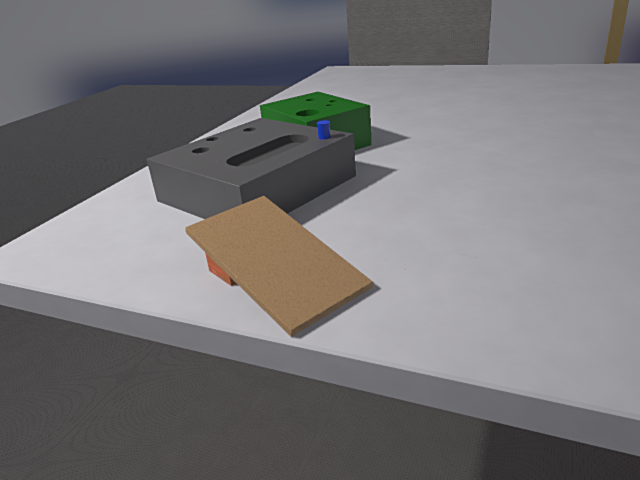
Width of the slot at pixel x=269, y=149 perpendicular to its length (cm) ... 4
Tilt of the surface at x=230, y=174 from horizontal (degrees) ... 0
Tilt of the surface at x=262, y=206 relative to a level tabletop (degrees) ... 14
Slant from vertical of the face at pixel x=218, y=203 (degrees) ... 0
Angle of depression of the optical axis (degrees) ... 29
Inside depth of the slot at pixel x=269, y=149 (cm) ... 1
